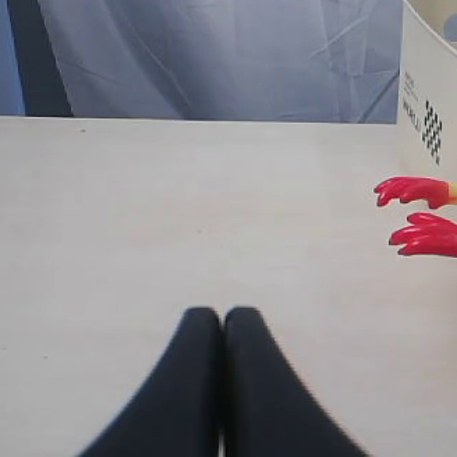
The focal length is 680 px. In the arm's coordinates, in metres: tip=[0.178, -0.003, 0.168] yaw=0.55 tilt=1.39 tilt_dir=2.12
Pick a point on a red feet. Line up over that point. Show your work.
Red feet: at (408, 190)
Going straight down, the gripper lands: below the picture
Error right in the picture ≈ 0.110 m
Error up in the picture ≈ 0.242 m
Picture right, in the arm's axes = (cos(yaw), sin(yaw)) = (cos(0.55), sin(0.55)) = (0.853, 0.523)
Picture up, in the arm's axes = (-sin(yaw), cos(yaw)) = (-0.523, 0.853)
Move = error right × picture right + error up × picture up = 0.110 × (0.853, 0.523) + 0.242 × (-0.523, 0.853) = (-0.033, 0.264) m
Target = tip + move = (0.178, -0.003) + (-0.033, 0.264) = (0.145, 0.261) m
Length of the move = √((-0.033)² + 0.264²) = 0.266 m
Lined up to begin with (within 0.02 m)? 0.266 ≥ 0.02, so no
